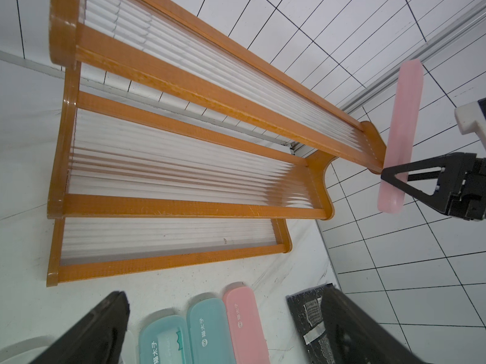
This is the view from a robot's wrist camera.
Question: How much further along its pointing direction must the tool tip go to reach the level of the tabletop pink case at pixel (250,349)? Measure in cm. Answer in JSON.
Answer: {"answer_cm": 15.7}

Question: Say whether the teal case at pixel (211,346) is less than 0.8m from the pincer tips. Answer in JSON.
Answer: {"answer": true}

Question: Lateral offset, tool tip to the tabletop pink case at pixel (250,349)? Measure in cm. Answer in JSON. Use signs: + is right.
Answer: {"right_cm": 6.7}

